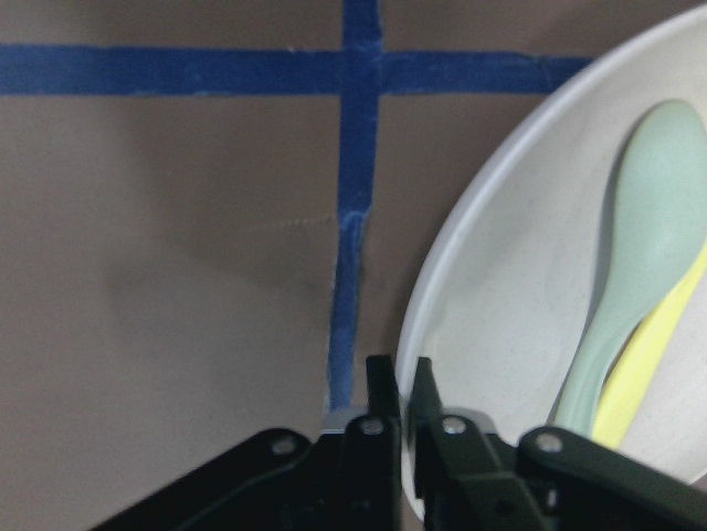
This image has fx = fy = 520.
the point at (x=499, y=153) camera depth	5.8 in
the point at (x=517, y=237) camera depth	6.2 in
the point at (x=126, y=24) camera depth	4.3 in
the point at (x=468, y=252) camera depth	6.1 in
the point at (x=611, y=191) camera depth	6.3 in
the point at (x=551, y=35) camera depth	5.5 in
